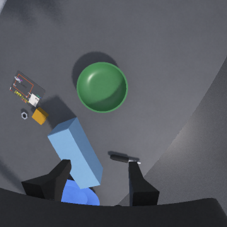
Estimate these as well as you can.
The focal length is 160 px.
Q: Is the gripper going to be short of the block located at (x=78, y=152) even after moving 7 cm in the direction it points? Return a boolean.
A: True
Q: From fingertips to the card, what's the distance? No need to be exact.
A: Something like 27 cm.
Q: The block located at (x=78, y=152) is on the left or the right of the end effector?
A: Confirmed: left.
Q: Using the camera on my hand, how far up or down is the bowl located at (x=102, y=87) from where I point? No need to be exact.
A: The bowl located at (x=102, y=87) is 4 cm up.
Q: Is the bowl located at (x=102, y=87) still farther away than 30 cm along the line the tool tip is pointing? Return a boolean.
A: False
